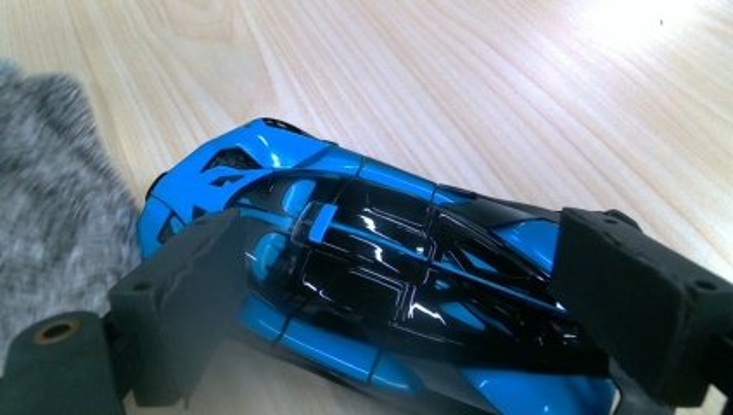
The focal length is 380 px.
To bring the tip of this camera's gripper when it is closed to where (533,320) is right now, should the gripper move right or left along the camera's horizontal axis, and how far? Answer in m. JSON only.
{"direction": "right", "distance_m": 0.028}

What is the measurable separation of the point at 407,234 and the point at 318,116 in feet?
0.284

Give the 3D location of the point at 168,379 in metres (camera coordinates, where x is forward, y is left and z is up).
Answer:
(0.060, 0.032, -0.028)

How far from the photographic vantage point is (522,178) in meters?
0.150

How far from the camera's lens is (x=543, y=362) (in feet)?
0.262

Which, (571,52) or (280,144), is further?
(571,52)

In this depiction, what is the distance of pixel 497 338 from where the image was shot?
0.086m

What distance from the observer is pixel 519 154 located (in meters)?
0.155

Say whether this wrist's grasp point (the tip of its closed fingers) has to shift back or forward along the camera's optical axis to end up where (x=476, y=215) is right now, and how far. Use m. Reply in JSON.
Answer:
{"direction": "back", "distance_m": 0.018}

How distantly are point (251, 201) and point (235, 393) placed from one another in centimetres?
5.6

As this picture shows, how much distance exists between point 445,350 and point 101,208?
0.393 feet

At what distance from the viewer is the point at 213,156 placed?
11.0cm

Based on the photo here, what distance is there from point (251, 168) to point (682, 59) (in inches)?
8.62

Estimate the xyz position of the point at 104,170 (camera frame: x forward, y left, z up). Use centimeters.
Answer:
(14.2, 9.9, 1.4)

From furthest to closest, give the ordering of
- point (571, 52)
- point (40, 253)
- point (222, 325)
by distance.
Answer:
point (571, 52), point (40, 253), point (222, 325)

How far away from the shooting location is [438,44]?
0.617 feet

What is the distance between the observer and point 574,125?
0.165 metres

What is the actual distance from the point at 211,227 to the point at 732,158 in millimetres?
206

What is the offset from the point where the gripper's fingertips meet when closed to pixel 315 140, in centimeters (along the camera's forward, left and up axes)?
(0.6, 2.5, 2.7)

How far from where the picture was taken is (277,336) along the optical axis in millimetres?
87

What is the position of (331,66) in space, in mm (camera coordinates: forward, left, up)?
(177, 16, 66)

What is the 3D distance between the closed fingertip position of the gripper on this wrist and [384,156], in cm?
4.8

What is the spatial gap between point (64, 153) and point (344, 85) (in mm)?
115

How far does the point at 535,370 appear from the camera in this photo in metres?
0.080

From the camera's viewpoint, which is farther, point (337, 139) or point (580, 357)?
point (337, 139)

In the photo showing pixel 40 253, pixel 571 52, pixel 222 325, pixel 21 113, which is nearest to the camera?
pixel 222 325

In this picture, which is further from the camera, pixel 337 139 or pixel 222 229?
pixel 337 139
